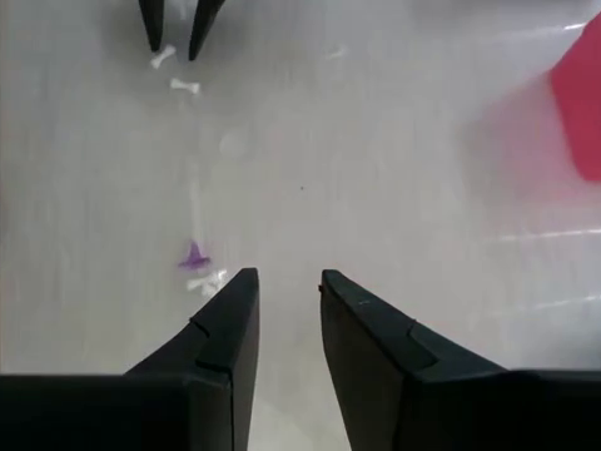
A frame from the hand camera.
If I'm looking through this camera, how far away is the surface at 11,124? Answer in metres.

0.321

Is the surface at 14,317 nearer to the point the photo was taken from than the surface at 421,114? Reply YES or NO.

YES

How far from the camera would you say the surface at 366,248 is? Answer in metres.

0.327

